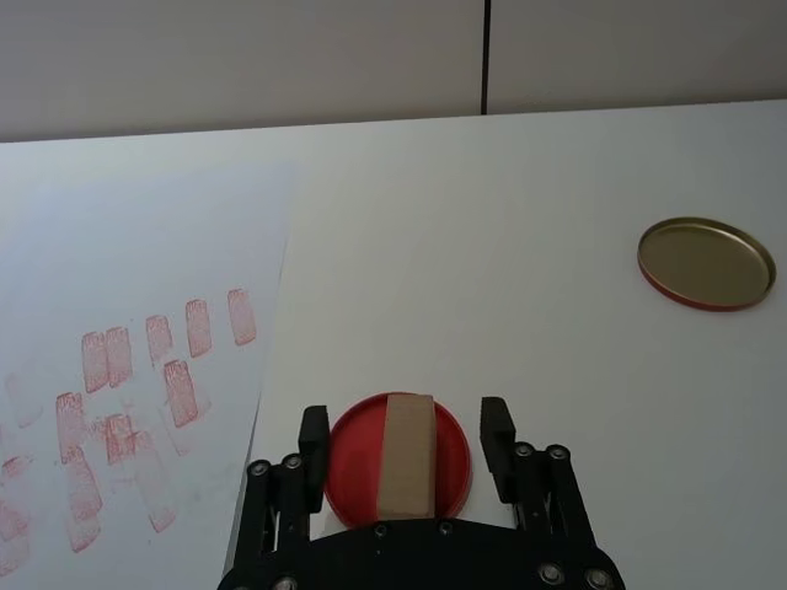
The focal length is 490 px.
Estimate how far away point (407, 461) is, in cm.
18.3
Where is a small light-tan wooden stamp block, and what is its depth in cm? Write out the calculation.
Pixel: (405, 456)
Edges: (382, 456), (435, 457)
Size in the image = √((435 − 382)² + (457 − 456)²) = 53 px
Real size ≈ 2.0 cm
Distance from the camera = focal length × real size / size in the image = 490 × 2.0 / 53 = 18.5 cm
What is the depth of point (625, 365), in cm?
24.5
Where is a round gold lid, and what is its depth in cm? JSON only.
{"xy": [705, 263], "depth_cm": 27.7}
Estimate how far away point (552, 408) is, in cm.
23.5
